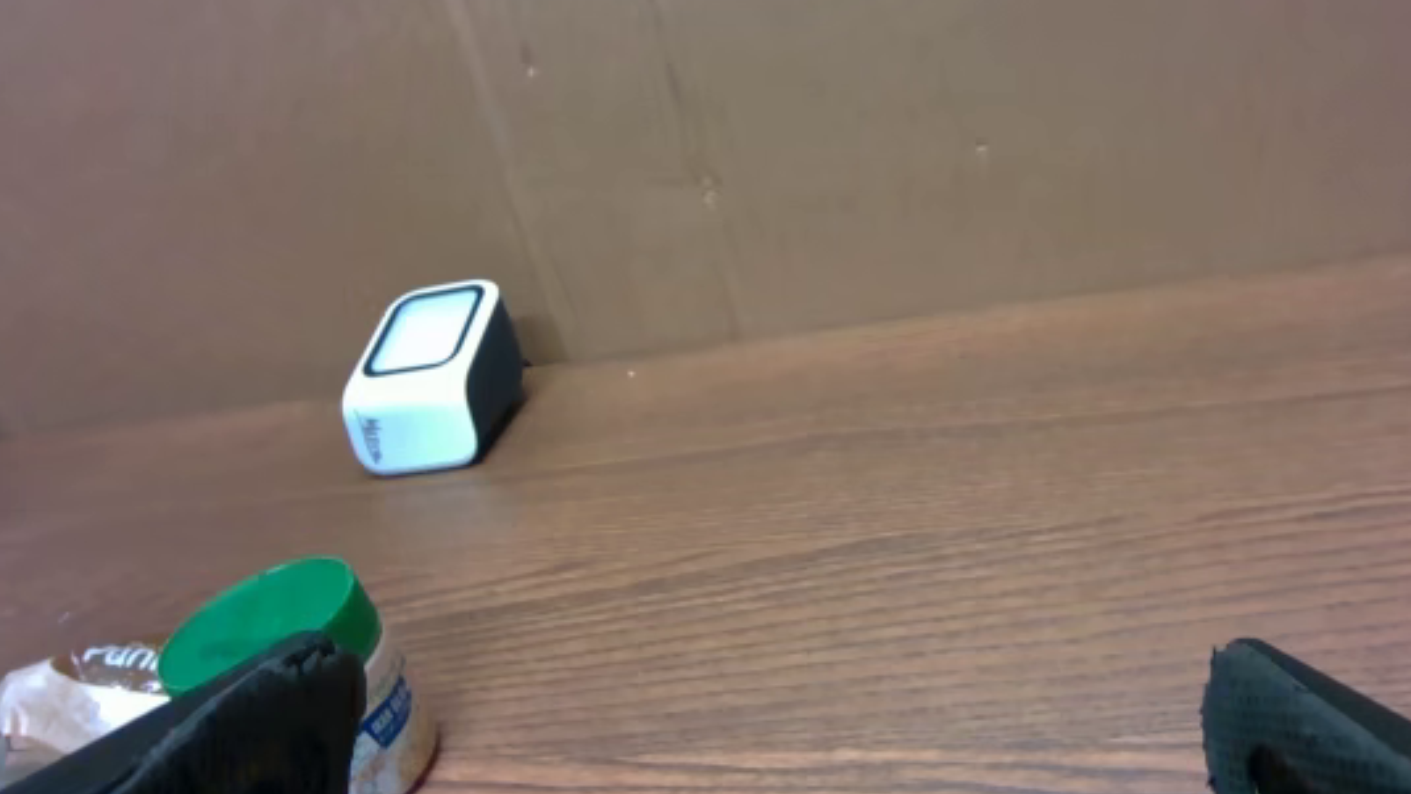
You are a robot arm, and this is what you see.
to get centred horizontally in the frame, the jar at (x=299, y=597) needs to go right.
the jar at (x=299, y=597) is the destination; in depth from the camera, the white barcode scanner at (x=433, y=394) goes closer
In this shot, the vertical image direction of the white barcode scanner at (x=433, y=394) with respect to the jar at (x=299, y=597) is up.
